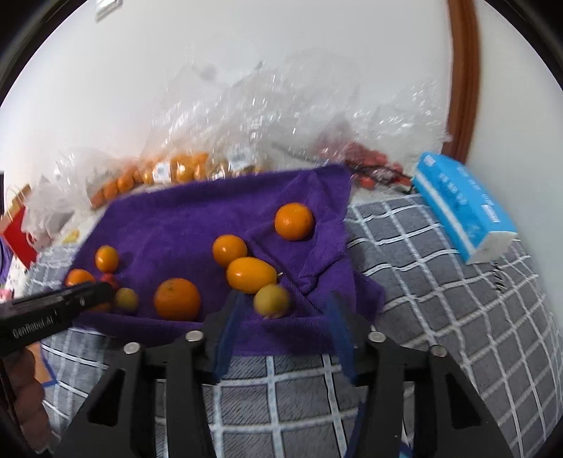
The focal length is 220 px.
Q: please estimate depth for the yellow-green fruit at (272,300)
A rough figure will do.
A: Its depth is about 6 inches.
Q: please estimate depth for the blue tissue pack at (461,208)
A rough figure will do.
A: Its depth is about 7 inches.
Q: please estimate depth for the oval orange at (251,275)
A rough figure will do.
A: Its depth is about 7 inches.
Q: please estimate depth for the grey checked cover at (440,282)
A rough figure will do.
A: Its depth is about 7 inches.
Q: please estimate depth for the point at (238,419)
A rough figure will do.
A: Its depth is about 4 inches.
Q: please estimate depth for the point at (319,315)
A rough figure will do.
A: Its depth is about 5 inches.
